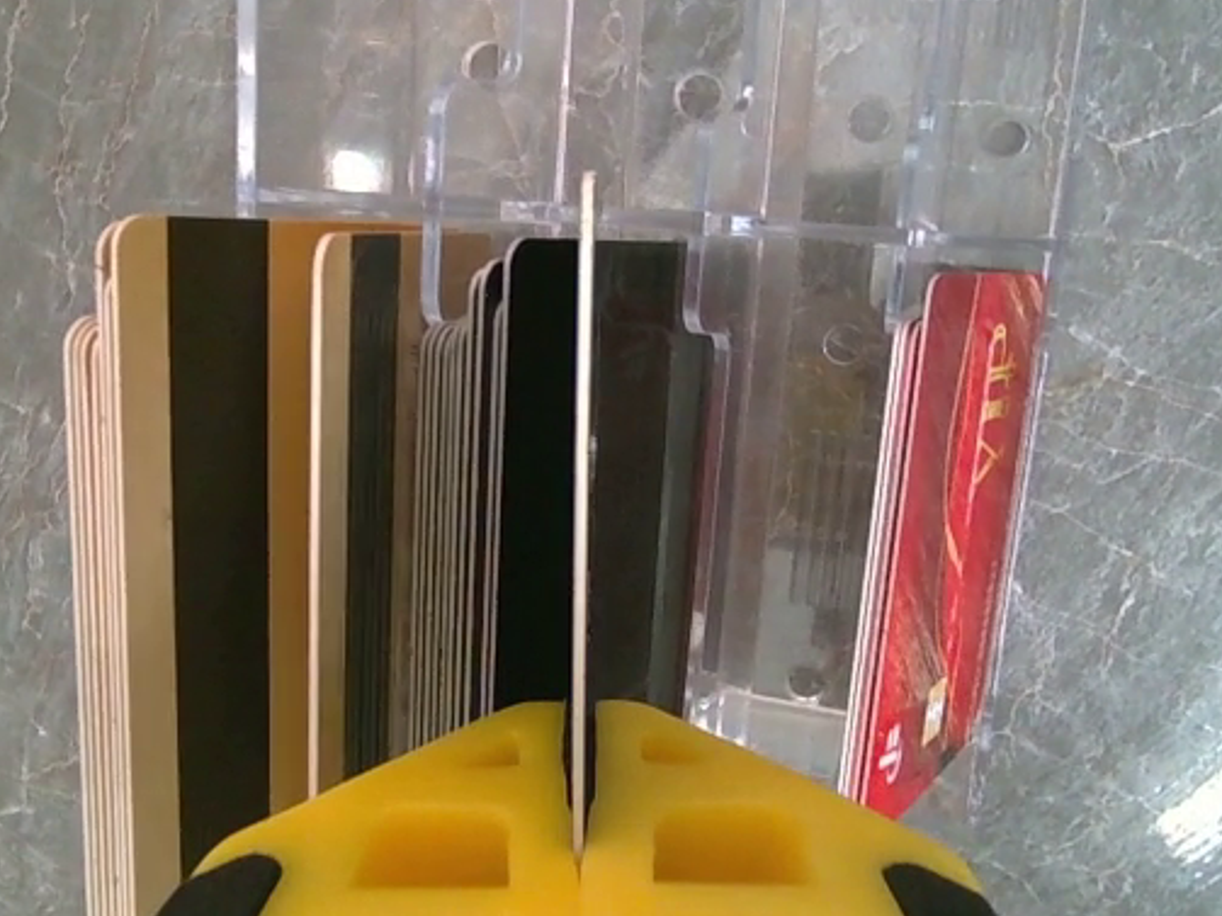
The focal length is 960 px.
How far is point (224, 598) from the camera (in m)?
0.10
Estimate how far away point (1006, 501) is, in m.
0.18
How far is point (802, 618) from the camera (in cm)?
19.4
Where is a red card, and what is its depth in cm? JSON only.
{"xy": [980, 329], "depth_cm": 14.7}
